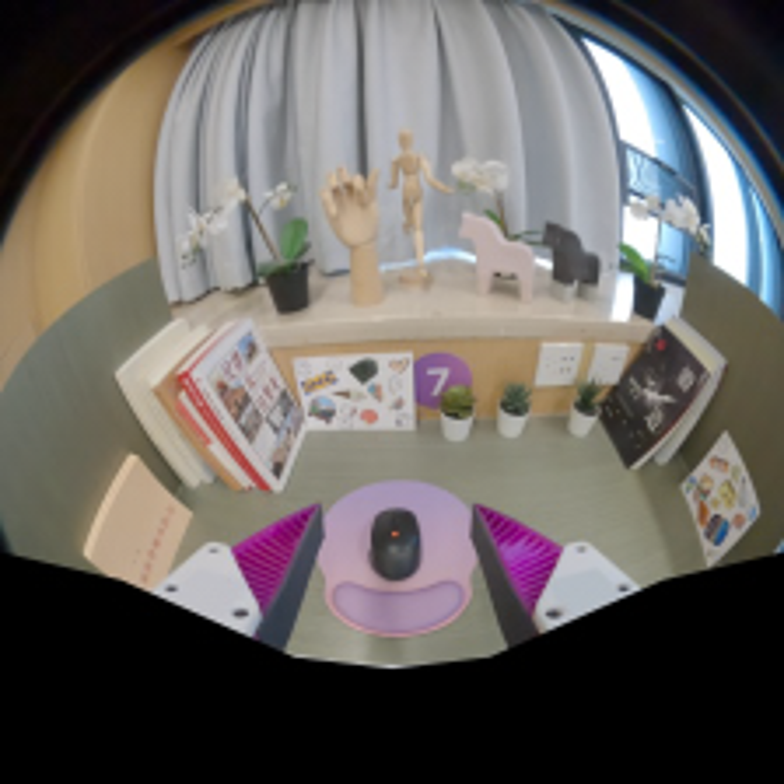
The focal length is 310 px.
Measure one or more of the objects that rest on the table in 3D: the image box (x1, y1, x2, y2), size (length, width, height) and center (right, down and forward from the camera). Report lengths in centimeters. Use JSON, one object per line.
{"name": "small potted succulent", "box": [441, 385, 476, 441], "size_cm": [5.4, 3.8, 9.3], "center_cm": [11.4, 4.4, 52.8]}

